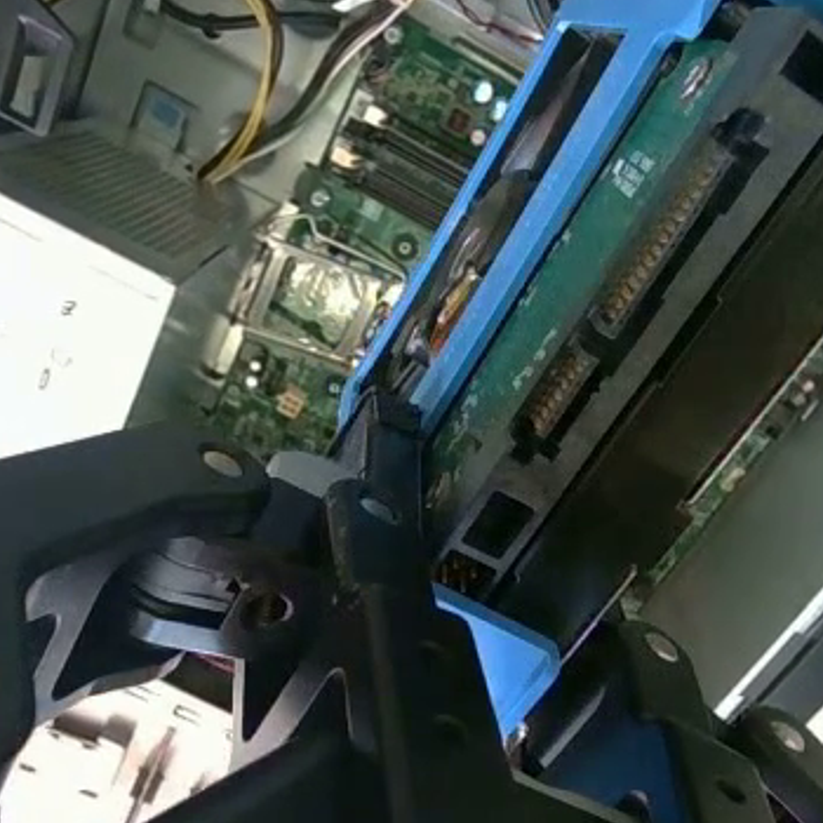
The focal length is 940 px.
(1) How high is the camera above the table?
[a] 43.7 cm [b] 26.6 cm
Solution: a
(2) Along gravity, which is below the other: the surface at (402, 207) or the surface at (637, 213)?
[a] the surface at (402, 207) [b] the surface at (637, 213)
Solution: a
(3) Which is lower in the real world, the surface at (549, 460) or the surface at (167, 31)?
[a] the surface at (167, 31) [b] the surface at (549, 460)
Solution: a
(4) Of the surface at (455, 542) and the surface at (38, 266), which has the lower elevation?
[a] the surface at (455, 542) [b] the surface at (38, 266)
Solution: b
